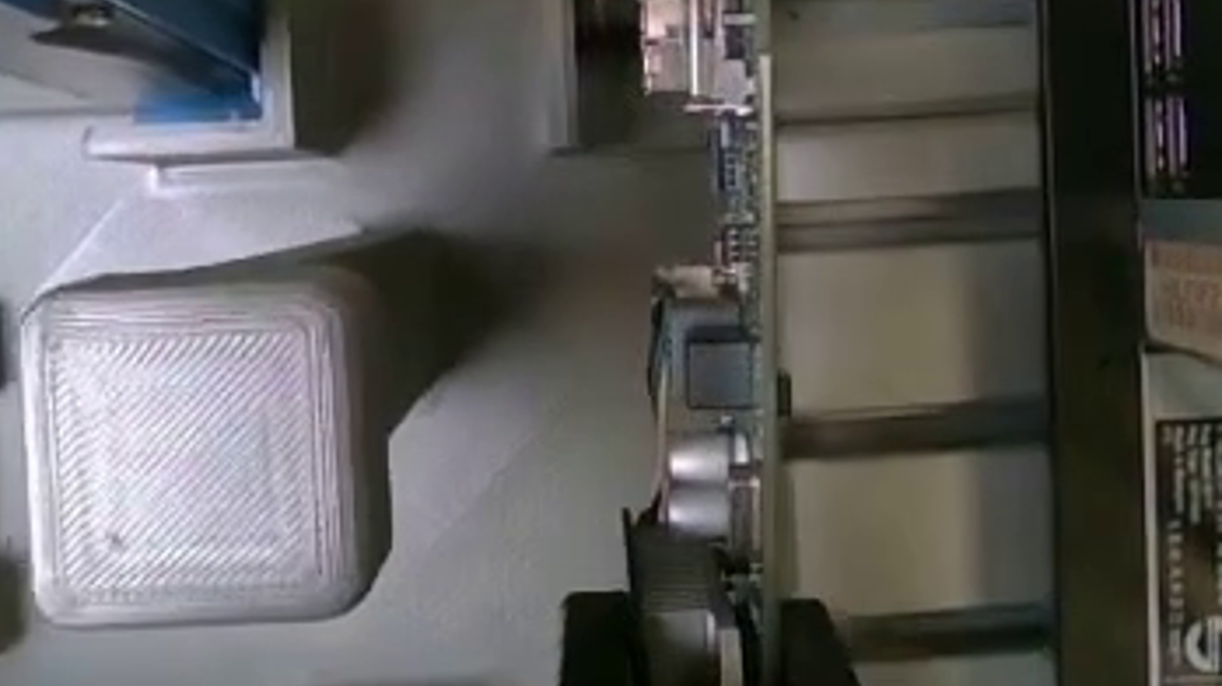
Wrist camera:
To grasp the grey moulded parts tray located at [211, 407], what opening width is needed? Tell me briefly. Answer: For the grey moulded parts tray located at [211, 407], the width is 30 mm.
